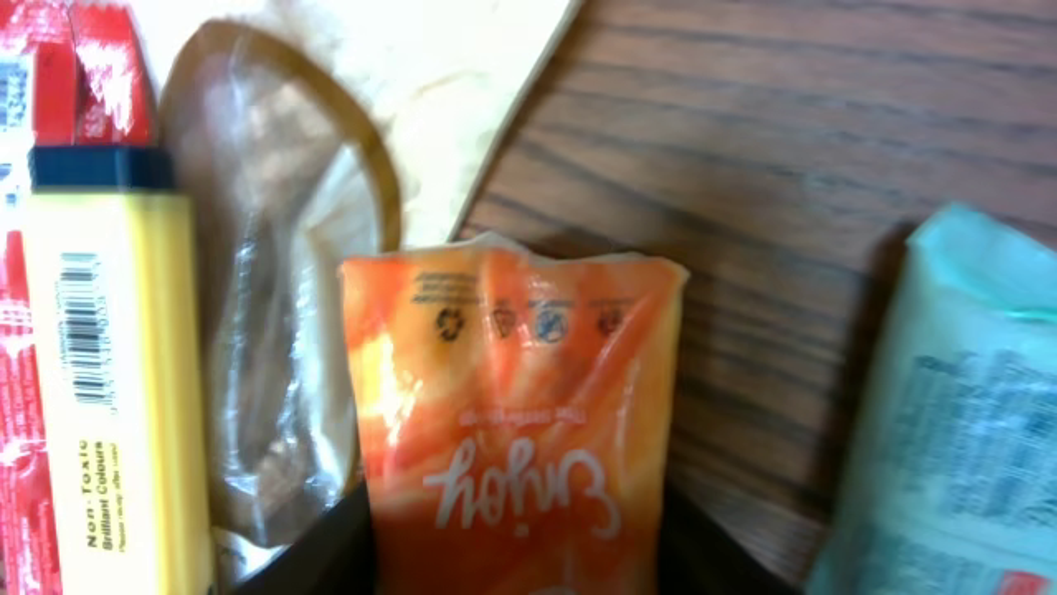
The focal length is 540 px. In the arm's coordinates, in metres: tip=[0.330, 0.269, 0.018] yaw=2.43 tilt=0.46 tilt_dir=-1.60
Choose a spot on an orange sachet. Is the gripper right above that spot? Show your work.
Orange sachet: pixel (512, 344)
Where the gripper would land: (522, 492)
Offset right in the image ~ 0.004 m
Offset up in the image ~ 0.030 m
Image right, in the arm's axes = (cos(yaw), sin(yaw)) = (cos(2.43), sin(2.43)) = (-0.757, 0.653)
Image up, in the arm's axes = (-sin(yaw), cos(yaw)) = (-0.653, -0.757)
Move = offset right * image right + offset up * image up = 0.004 * (-0.757, 0.653) + 0.030 * (-0.653, -0.757) = (-0.023, -0.020) m
New position = tip + move = (0.330, 0.269) + (-0.023, -0.020) = (0.307, 0.249) m
Length of the move = sqrt((-0.023)**2 + (-0.020)**2) = 0.030 m
Lined up (within 0.02 m)? 0.030 >= 0.02, so no
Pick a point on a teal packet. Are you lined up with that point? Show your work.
Teal packet: pixel (945, 523)
Where the gripper would land: (522, 492)
Offset right in the image ~ 0.063 m
Offset up in the image ~ 0.005 m, after correcting for the viewing angle (in raw pixels, the point is below the landing spot)
Image right, in the arm's axes = (cos(yaw), sin(yaw)) = (cos(2.43), sin(2.43)) = (-0.757, 0.653)
Image up, in the arm's axes = (-sin(yaw), cos(yaw)) = (-0.653, -0.757)
Move = offset right * image right + offset up * image up = 0.063 * (-0.757, 0.653) + 0.005 * (-0.653, -0.757) = (-0.051, 0.037) m
New position = tip + move = (0.330, 0.269) + (-0.051, 0.037) = (0.279, 0.306) m
Length of the move = sqrt((-0.051)**2 + 0.037**2) = 0.063 m
Lined up (within 0.02 m)? 0.063 >= 0.02, so no
